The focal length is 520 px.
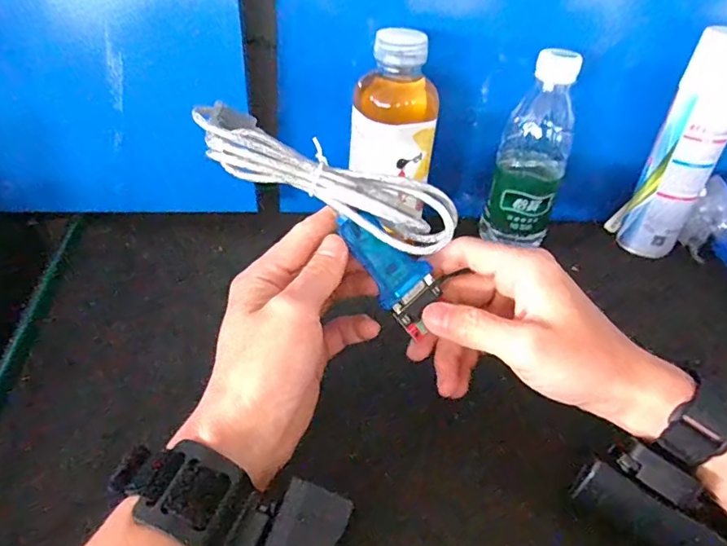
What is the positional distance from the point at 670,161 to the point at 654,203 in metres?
0.040

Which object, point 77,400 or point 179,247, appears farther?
point 179,247

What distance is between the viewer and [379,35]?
1.291 ft

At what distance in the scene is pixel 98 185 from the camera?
444 millimetres

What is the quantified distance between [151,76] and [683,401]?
42.7cm

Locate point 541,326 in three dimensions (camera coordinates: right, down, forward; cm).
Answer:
(9.2, 2.7, 26.7)

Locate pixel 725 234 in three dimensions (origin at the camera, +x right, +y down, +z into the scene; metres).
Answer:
(0.331, -0.035, 0.474)

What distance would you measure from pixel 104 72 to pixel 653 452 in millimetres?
452

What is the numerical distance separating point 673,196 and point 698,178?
0.080ft

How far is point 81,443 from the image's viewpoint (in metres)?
0.336

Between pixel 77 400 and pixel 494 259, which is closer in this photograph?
pixel 494 259

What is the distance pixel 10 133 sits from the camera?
406mm

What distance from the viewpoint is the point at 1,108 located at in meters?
0.396

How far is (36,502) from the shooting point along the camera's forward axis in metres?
0.297

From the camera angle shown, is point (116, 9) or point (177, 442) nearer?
point (177, 442)

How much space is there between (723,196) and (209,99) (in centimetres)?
46.4

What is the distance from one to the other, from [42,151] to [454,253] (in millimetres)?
343

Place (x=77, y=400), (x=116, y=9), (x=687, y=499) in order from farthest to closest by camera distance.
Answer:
(x=116, y=9) > (x=77, y=400) > (x=687, y=499)

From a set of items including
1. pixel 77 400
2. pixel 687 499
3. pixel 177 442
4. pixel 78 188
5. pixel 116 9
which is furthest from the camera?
pixel 78 188

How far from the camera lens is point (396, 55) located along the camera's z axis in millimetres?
390

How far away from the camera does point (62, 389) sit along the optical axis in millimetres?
342

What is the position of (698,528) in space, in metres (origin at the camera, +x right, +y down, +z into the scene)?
(0.163, 0.124, 0.253)

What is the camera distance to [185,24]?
398mm
